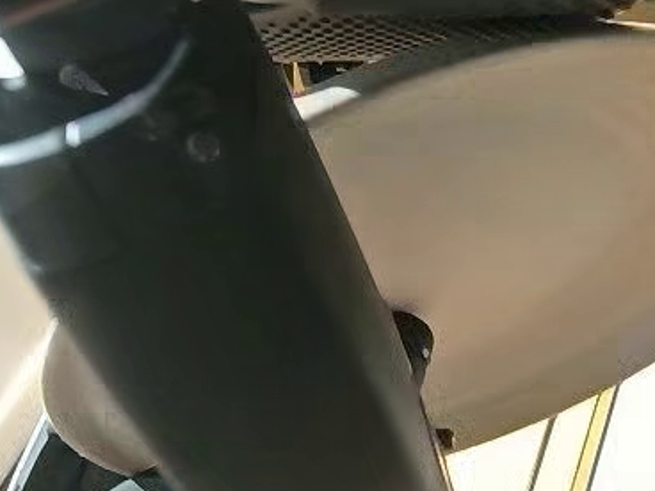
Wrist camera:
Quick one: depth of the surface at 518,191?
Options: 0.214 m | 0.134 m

0.134 m

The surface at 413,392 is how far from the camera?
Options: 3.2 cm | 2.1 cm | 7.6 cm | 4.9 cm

7.6 cm

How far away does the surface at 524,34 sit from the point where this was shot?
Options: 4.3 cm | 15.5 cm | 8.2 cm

8.2 cm

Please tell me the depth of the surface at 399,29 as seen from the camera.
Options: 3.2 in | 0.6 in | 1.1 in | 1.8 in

3.2 in

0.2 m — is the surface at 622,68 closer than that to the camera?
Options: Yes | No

Yes

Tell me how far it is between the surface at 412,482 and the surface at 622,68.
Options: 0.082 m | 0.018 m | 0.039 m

0.082 m

